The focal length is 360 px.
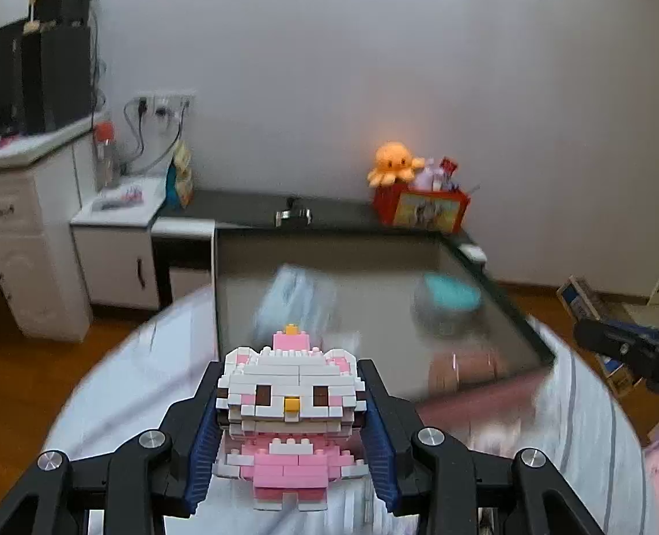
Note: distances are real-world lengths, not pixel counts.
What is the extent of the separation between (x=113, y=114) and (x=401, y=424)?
4.759 feet

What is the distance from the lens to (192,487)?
0.204 feet

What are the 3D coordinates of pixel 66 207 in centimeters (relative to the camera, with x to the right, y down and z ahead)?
(-83.0, -20.4, 89.6)

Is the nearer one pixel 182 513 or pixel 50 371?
pixel 182 513

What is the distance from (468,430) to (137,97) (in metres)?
1.395

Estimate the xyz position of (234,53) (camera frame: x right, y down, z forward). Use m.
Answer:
(-0.314, -0.767, 1.062)

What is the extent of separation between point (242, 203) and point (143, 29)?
78.6cm

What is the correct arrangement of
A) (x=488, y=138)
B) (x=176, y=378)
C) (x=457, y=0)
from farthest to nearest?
(x=488, y=138) → (x=457, y=0) → (x=176, y=378)

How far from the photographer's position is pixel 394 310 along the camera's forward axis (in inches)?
14.53

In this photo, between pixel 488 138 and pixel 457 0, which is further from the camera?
pixel 488 138

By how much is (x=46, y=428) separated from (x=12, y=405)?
7.10 inches

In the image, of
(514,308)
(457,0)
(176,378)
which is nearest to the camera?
(176,378)

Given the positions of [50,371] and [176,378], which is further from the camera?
[50,371]

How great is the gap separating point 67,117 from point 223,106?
1.868 feet

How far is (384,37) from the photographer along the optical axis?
3.580 ft

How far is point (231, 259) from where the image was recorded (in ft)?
1.196

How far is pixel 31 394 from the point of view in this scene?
0.799 meters

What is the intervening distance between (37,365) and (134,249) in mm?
576

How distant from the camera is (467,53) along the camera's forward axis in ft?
3.740

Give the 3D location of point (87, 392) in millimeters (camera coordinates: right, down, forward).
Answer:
(-186, 97, 216)

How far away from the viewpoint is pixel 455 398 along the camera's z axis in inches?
8.60

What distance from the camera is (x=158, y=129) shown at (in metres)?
1.148

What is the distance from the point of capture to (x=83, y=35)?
31.49 inches
